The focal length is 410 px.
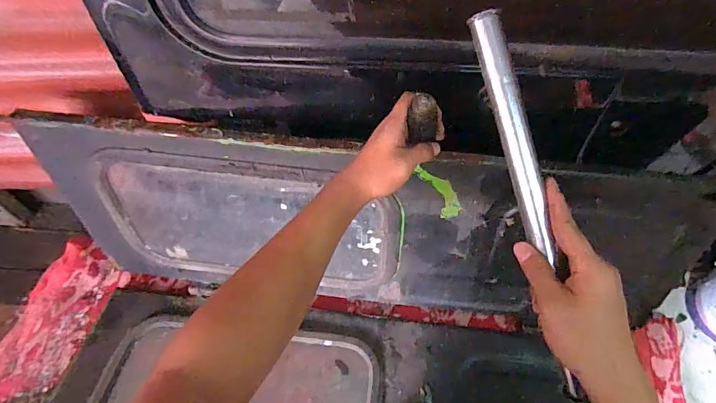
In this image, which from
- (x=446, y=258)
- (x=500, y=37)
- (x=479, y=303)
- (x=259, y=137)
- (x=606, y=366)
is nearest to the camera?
(x=606, y=366)

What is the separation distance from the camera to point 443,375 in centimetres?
71.5

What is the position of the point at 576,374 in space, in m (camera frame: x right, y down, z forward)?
(0.162, 0.127, 0.291)

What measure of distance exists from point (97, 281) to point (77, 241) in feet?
0.295

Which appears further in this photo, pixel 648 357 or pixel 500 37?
pixel 648 357

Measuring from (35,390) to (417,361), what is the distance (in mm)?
644

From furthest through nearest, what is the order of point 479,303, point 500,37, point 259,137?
point 479,303, point 259,137, point 500,37

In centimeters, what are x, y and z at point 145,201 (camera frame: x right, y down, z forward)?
(-33.4, -0.2, 68.9)

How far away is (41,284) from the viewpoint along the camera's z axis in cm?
85.6

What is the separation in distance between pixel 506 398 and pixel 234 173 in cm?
57.7

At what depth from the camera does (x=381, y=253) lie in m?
0.678

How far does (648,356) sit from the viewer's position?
27.80 inches

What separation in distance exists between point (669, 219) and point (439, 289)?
385 mm

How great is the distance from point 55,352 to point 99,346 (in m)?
0.094

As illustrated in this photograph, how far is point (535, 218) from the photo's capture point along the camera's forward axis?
0.330 meters

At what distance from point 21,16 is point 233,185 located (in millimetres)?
348

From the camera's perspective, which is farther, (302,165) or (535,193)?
(302,165)

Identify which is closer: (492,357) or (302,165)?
(302,165)

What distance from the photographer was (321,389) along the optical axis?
0.715 m

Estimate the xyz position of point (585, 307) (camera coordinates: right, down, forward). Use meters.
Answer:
(0.170, 0.079, 0.290)

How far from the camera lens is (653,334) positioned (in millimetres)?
709

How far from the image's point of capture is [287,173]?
577 mm

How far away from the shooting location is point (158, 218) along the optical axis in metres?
0.715
